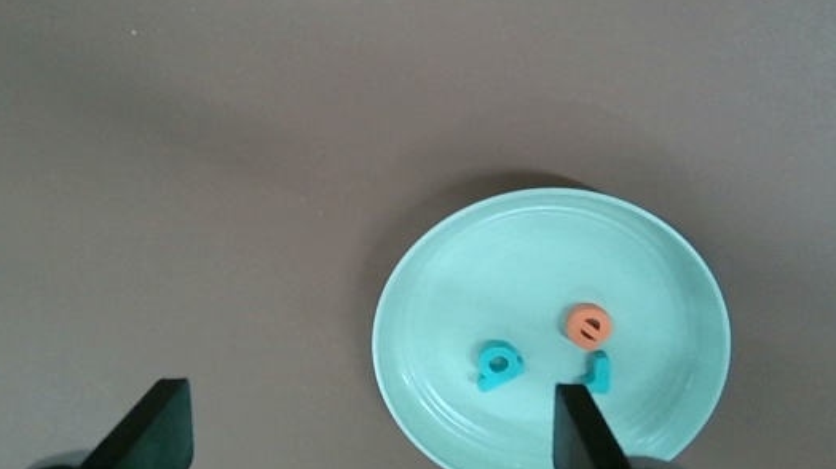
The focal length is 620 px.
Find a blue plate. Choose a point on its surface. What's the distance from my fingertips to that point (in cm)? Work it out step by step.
Where the fingertips would meet: at (378, 396), depth ≈ 16.4 cm
Blue plate: at (498, 273), depth ≈ 35.7 cm
Forward = object depth - fingertip depth = 35.7 - 16.4 = 19.3 cm
Right of the fingertips ≈ 5.7 cm
Down from the fingertips ≈ -0.1 cm
Distance = sqrt(forward^2 + right^2 + down^2) = sqrt(19.3^2 + 5.7^2 + (-0.1)^2) = 20.1 cm
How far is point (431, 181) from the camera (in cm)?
35.3
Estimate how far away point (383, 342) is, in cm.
36.0
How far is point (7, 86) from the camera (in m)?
0.36
